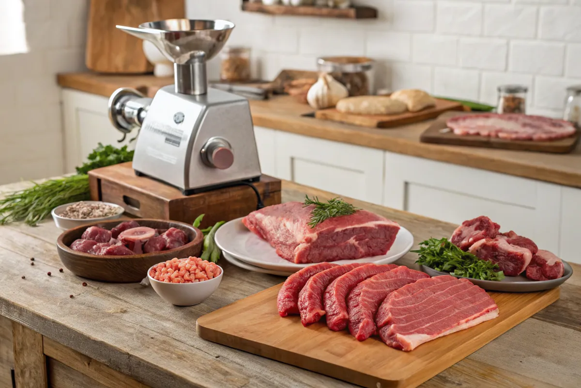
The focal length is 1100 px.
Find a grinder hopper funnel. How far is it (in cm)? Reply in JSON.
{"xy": [186, 47], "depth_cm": 198.0}
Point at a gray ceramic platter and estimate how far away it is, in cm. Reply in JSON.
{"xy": [513, 281], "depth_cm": 171.2}
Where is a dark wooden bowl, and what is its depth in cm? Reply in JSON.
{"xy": [124, 262], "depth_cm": 175.8}
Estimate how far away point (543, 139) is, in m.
2.56
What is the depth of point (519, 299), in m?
1.68
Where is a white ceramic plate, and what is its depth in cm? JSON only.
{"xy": [269, 257], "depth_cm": 183.3}
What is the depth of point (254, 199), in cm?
208.8
